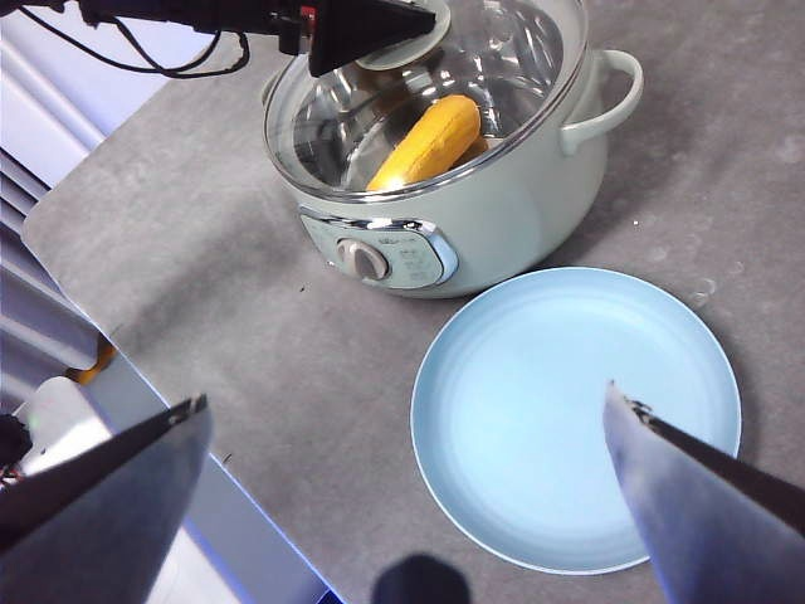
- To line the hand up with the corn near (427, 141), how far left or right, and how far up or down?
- right by 0.012 meters, then up by 0.028 meters
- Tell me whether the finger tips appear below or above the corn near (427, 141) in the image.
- below
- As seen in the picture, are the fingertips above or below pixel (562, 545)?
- above
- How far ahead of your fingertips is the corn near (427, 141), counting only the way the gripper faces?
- about 0.336 meters
